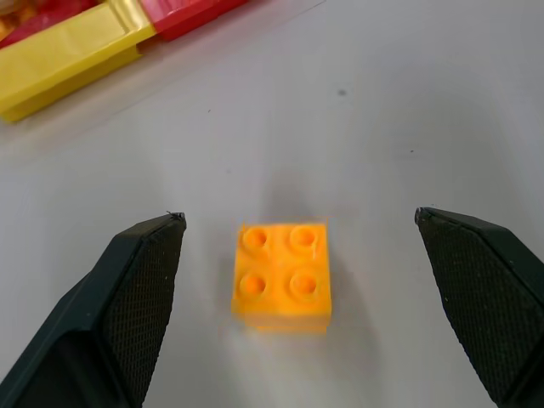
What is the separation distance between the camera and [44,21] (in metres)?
0.195

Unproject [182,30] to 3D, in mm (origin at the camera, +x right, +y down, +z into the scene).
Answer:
(-60, -116, 221)

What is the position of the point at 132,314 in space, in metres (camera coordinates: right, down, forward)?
(-0.027, 0.021, 0.065)

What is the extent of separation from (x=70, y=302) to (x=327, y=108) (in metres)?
0.167

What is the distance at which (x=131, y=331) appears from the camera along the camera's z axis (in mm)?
64

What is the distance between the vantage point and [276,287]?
111 mm

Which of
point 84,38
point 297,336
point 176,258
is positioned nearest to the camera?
point 176,258

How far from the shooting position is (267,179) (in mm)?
175

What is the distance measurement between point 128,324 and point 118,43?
0.182m

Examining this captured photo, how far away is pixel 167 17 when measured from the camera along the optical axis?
198 millimetres

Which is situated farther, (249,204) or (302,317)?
(249,204)

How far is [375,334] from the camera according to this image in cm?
13.0

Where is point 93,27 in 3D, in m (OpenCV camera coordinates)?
(-0.101, -0.100, 0.187)

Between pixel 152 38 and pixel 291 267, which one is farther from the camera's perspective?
pixel 152 38

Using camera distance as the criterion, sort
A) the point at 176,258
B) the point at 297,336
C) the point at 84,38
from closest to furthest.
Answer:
the point at 176,258 → the point at 297,336 → the point at 84,38

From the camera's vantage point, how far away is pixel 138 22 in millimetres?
193

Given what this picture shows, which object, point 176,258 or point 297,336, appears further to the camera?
point 297,336

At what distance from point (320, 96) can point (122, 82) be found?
125 millimetres

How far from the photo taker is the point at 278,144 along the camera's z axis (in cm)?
18.5

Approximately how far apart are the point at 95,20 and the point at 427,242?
0.678ft

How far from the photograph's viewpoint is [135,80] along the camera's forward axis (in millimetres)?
213

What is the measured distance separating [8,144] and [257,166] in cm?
15.2

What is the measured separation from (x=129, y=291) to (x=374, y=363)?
0.334 feet
